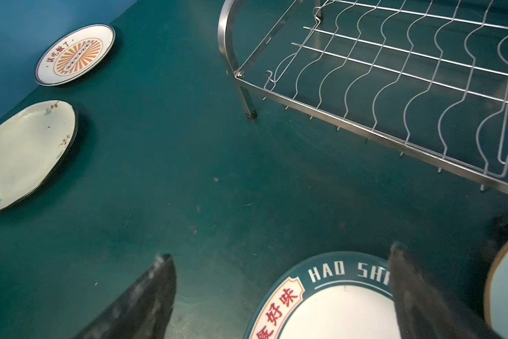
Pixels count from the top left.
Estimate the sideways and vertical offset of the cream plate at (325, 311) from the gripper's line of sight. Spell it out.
Right: two inches, down: six inches
